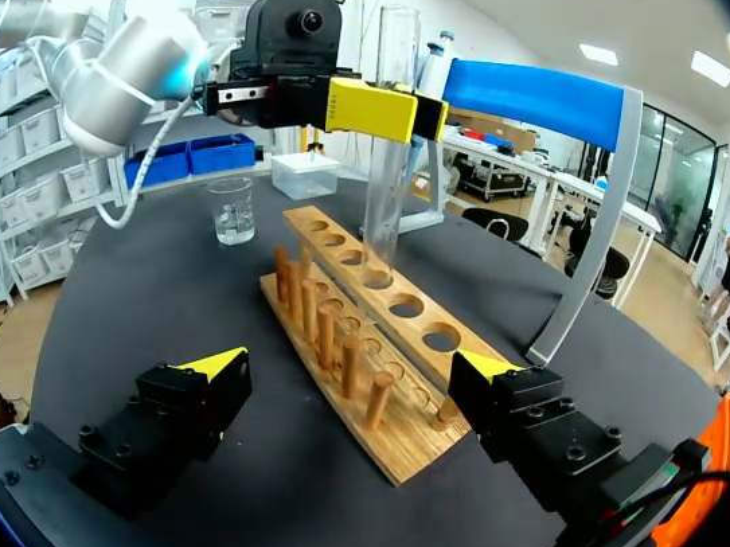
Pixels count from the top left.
Prompt: Given the spot at pixel column 545, row 59 and the white box located at column 309, row 175, return the one farther from the camera.
(A) the spot at pixel column 545, row 59
(B) the white box located at column 309, row 175
Response: A

Prompt: Say whether the spot at pixel column 366, row 332 sits closer to the lens than the tube located at column 383, row 200 does.
(A) Yes
(B) No
Response: B

Prompt: Looking at this photo, what's the depth of the spot at pixel column 589, row 339?
(A) 25.7 centimetres
(B) 41.7 centimetres
Response: A

Prompt: In terms of distance to the camera, which is greater: the spot at pixel column 542, row 46 or the spot at pixel column 378, row 432?
(A) the spot at pixel column 378, row 432
(B) the spot at pixel column 542, row 46
Response: B

Prompt: Where along the depth axis is the spot at pixel column 324, row 405, counting from the camera?
(A) 35.2 centimetres
(B) 10.9 centimetres
(C) 6.1 centimetres
(D) 19.6 centimetres
Response: D

Prompt: Does the spot at pixel column 402, row 385 fall at a range of less than 30 centimetres from the camera?
(A) Yes
(B) No
Response: A

Prompt: What is the direct line distance between the tube located at column 383, row 200 and the white box located at column 309, row 175?
(A) 63.6 centimetres
(B) 98.5 centimetres
(C) 41.0 centimetres
Response: C

